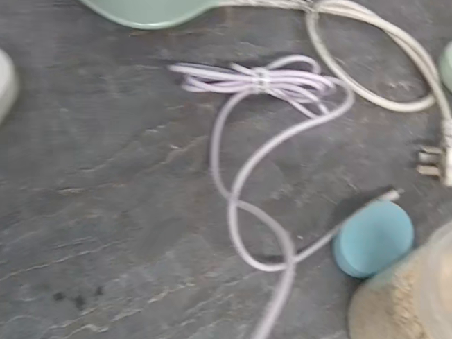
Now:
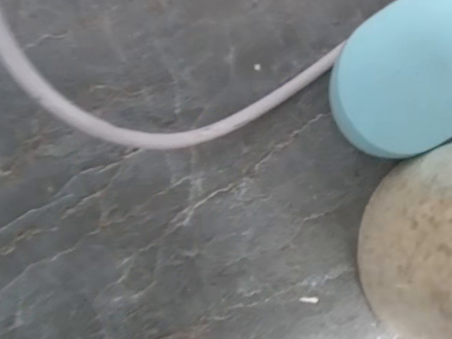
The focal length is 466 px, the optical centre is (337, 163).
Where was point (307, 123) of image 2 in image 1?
[322, 262]
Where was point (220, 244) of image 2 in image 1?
[284, 319]
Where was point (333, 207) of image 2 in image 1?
[335, 302]
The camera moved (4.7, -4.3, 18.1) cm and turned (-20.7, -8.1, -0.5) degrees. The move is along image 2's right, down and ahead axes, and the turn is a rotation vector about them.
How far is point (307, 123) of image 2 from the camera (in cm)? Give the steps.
Same point in image 1: (322, 262)
Lens distortion: small, but non-square pixels can throw off triangulation
Depth ≈ 15.3 cm
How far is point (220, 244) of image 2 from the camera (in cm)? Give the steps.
Same point in image 1: (284, 319)
Lens distortion: small, but non-square pixels can throw off triangulation
Depth ≈ 14.6 cm
